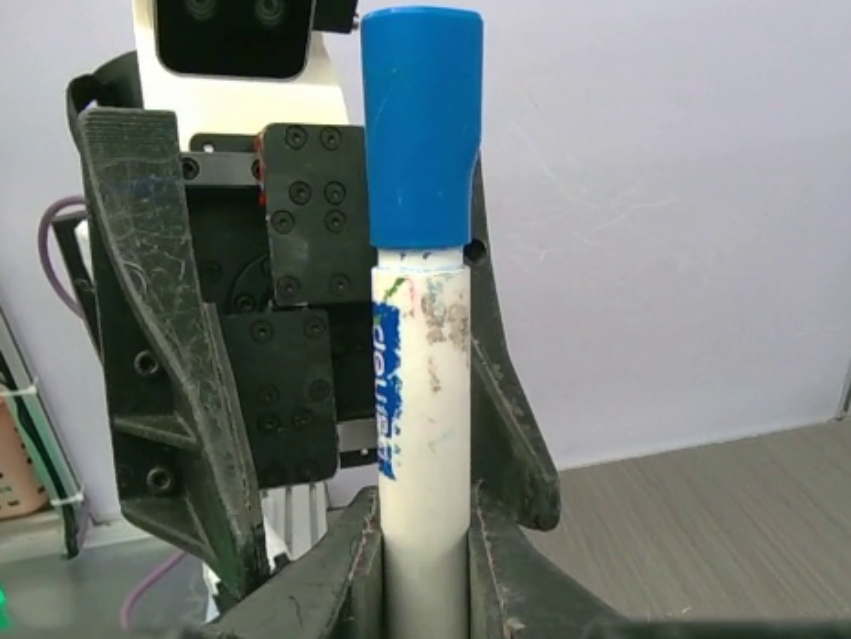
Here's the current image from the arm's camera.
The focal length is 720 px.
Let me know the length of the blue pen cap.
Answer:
Roughly 0.030 m
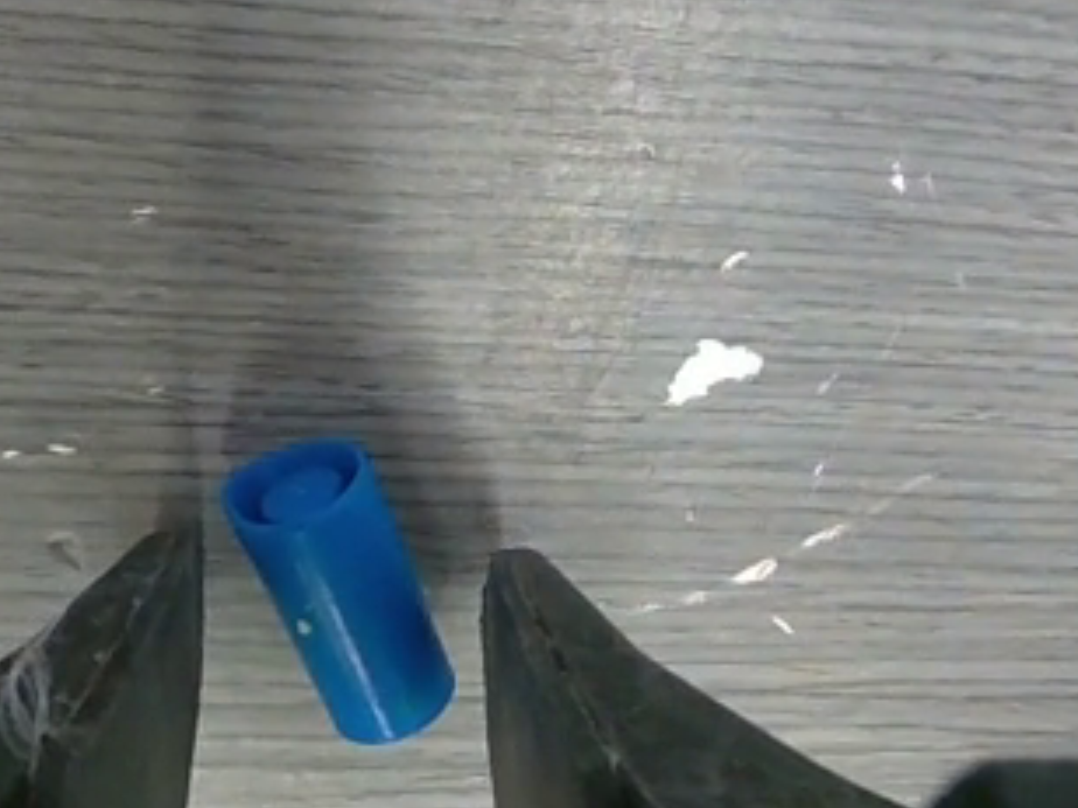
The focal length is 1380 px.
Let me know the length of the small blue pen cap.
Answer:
Roughly 0.033 m
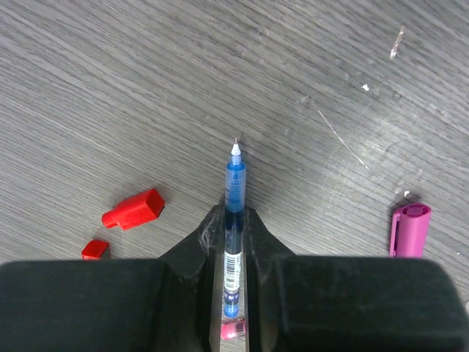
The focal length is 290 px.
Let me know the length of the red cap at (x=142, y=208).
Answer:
Roughly 0.035 m
